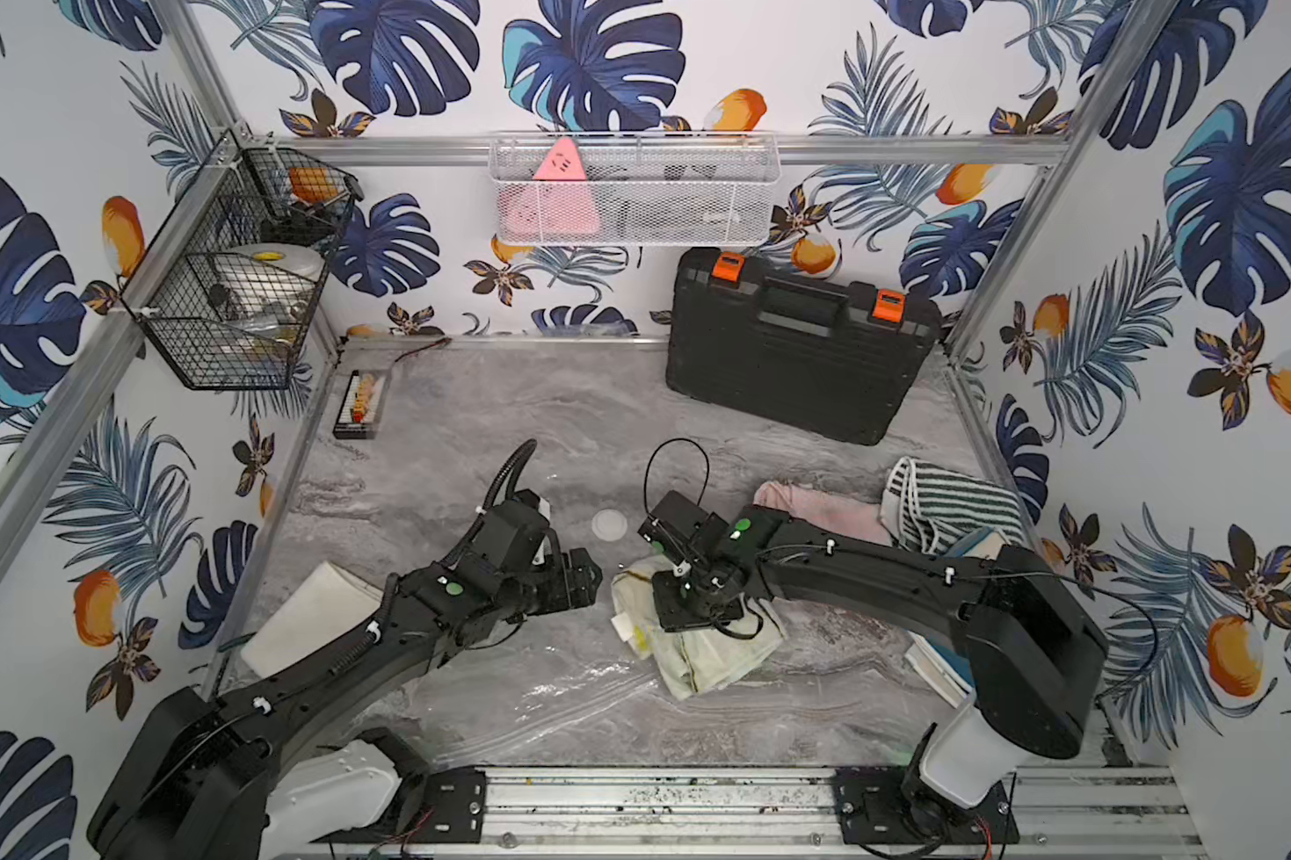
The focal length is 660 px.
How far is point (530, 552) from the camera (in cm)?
67.3
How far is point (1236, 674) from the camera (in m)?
0.695
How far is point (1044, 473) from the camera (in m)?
1.024
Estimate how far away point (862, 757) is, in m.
0.800
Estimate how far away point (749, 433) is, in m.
1.110
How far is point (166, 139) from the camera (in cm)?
82.0
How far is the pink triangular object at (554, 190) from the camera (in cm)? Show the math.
Real size ≈ 13.1 cm
Endpoints: (554, 141), (554, 240)
Size in the image = 240 − 141 = 99 px
Distance from the camera = focal length × real size / size in the image = 660 × 13.1 / 99 = 87.3 cm
